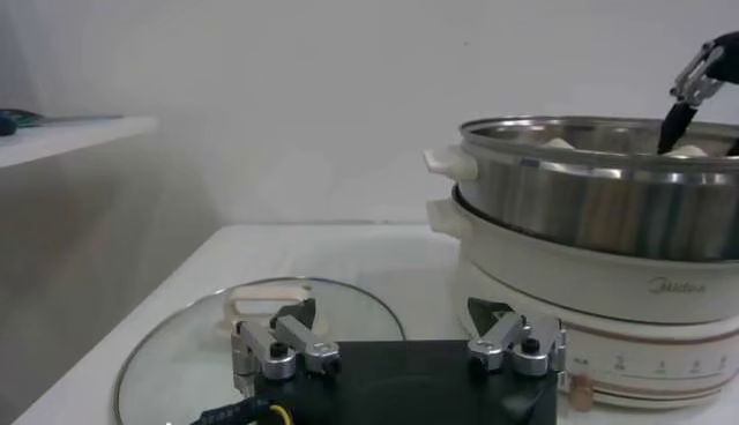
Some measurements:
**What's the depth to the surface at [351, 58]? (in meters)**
0.645m

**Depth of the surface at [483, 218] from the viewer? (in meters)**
0.342m

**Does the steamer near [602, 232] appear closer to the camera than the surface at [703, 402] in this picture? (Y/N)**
Y

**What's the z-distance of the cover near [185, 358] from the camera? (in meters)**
0.391m

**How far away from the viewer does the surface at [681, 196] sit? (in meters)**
0.247m

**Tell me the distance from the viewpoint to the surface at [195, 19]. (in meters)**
0.627m

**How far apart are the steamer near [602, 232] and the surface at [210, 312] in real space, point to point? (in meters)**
0.429m

